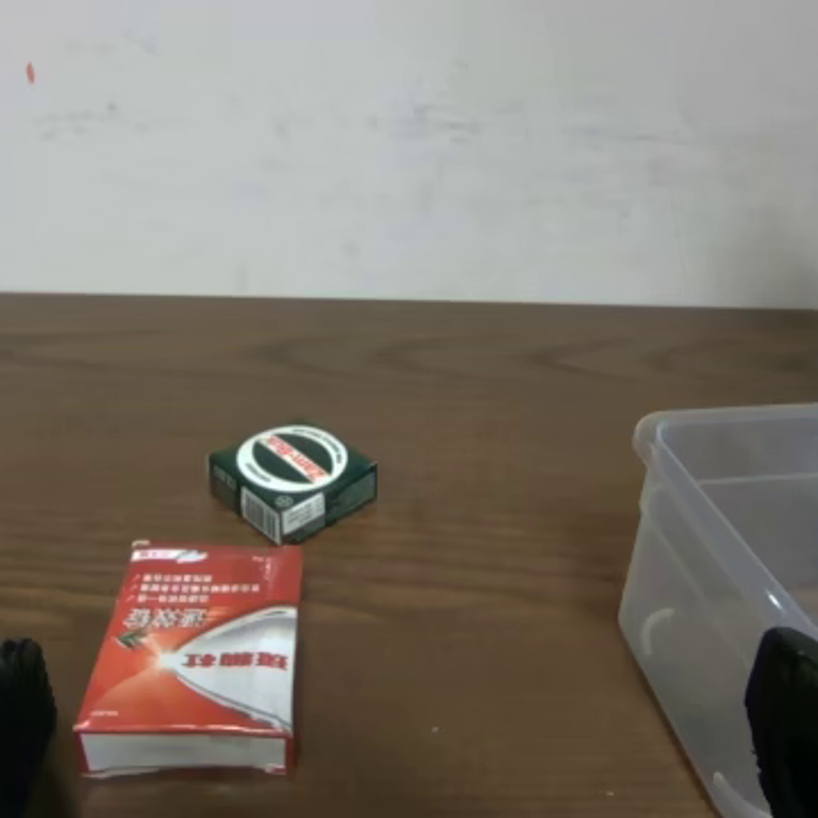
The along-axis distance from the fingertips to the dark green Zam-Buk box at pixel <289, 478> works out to 24 centimeters.
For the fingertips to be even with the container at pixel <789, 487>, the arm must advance 20 centimeters.
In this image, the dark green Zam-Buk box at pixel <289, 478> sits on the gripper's left.
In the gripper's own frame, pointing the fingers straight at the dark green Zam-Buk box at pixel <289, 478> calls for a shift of 5 centimeters to the left and 12 centimeters down.
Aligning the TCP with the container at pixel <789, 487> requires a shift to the right.
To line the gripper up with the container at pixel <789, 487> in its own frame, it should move 17 centimeters to the right and 10 centimeters down.
